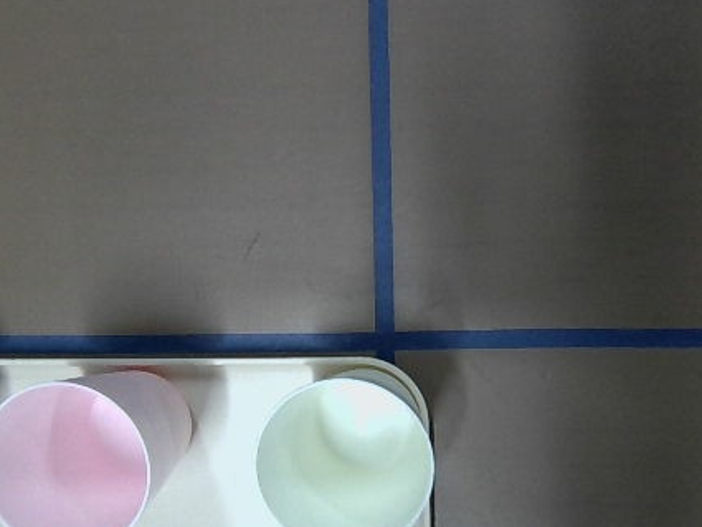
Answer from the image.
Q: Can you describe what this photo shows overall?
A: The view looks down at a brownish-grey surface with blue strips crossing on it. In the lower left is a cream tray holding a pink cup and a pale green cup. Most of the rest of the surface is bare.
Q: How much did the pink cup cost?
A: Can't tell from the photo.
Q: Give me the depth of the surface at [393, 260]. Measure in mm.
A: Around 398 mm.
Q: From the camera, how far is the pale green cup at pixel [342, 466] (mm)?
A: Around 401 mm.
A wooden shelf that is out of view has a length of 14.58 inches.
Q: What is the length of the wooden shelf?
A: The wooden shelf is 14.58 inches long.
